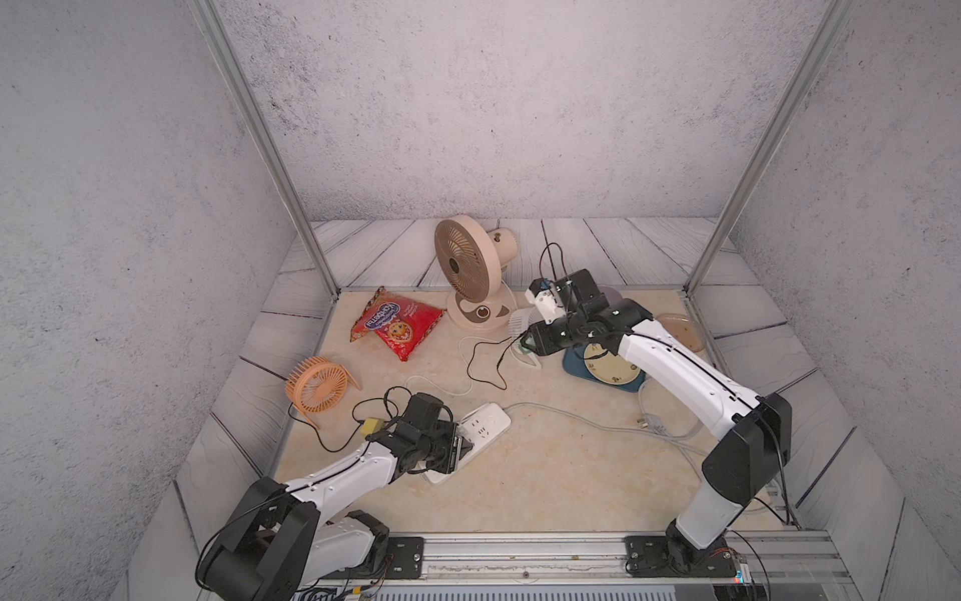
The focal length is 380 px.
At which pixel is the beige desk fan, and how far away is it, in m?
(473, 258), 0.926 m
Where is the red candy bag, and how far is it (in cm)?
(403, 323), 106.3 cm
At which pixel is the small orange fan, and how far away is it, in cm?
(316, 385), 89.5 cm
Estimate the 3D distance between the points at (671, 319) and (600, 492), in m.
0.576
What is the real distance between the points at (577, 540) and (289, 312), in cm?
89.6
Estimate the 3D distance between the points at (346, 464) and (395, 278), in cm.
78.9
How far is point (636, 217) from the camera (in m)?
1.077
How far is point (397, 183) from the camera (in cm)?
99.6
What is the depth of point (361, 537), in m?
0.612
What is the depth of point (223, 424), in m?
0.764
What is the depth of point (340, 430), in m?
0.927
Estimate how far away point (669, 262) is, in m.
1.199
